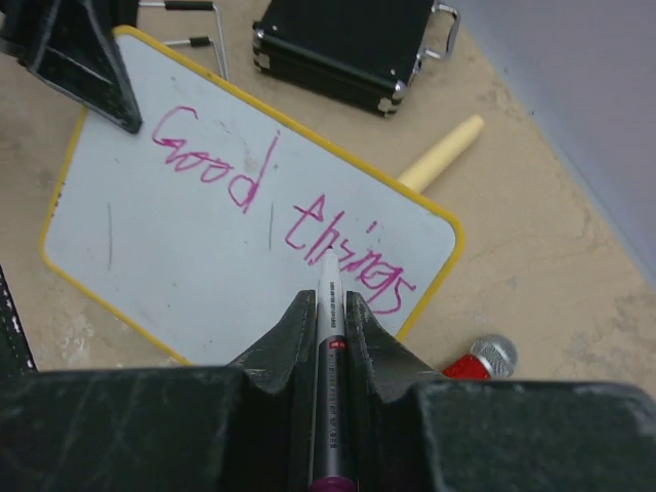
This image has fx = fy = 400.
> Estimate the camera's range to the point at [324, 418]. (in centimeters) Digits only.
8.9
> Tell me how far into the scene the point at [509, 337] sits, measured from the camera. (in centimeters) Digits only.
48.8
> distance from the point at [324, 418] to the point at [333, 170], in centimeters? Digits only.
20.2
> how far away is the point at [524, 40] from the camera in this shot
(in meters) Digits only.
0.586
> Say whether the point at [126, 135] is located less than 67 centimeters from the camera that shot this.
yes
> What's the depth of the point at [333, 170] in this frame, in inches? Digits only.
10.6
